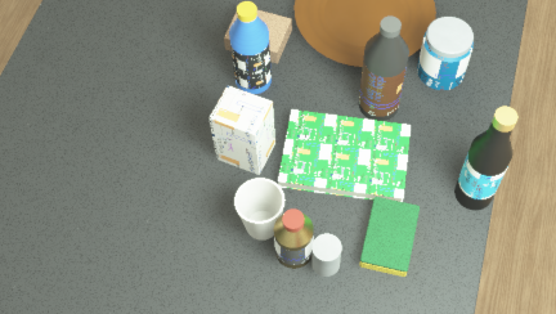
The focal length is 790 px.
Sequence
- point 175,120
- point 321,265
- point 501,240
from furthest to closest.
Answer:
point 501,240
point 175,120
point 321,265

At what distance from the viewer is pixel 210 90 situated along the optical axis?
1335mm

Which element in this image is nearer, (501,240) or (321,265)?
(321,265)

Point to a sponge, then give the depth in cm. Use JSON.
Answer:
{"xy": [390, 236], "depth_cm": 116.9}

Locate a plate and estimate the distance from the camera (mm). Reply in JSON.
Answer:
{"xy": [359, 5], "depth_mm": 1409}

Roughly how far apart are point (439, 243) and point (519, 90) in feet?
4.047

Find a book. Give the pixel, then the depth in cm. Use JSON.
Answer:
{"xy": [345, 156], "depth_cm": 124.4}

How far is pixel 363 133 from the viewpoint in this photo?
126.3 centimetres

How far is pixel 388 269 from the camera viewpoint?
115.4 cm

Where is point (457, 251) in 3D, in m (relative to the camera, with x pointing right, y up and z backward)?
(0.272, -0.143, -1.181)

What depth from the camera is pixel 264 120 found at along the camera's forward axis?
1.164m

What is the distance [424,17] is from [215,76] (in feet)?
1.254

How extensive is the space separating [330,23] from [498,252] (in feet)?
3.109

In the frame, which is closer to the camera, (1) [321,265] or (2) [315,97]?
(1) [321,265]

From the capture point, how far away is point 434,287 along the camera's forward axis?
115.5 centimetres

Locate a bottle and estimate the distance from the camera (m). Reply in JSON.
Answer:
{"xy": [294, 238], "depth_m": 1.098}

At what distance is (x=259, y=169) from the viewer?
4.066 ft

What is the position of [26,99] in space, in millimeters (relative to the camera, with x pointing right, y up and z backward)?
(-420, 96, -1336)

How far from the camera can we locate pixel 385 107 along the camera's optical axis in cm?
125.9

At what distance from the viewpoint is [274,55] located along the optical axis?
52.73 inches

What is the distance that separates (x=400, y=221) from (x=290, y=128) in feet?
0.782
